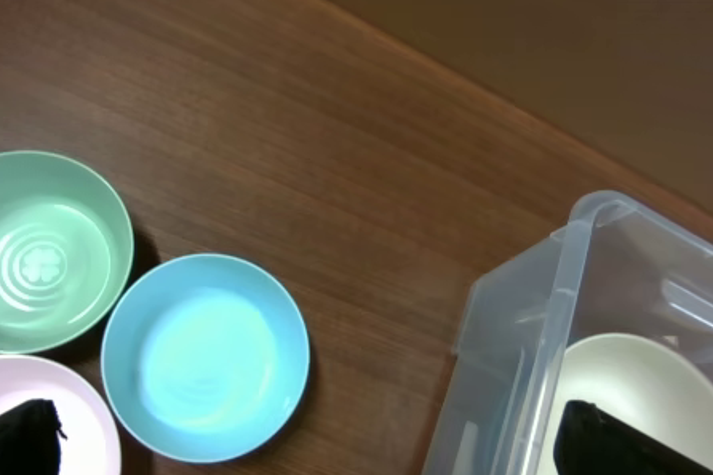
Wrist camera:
In a left-to-right scan of the image, is the light blue bowl at pixel [205, 354] met before or after the midpoint? Return JSON.
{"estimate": "before"}
Would someone who claims the green bowl at pixel [16, 251] lies right of the image centre be mistaken? Return JSON.
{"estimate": "yes"}
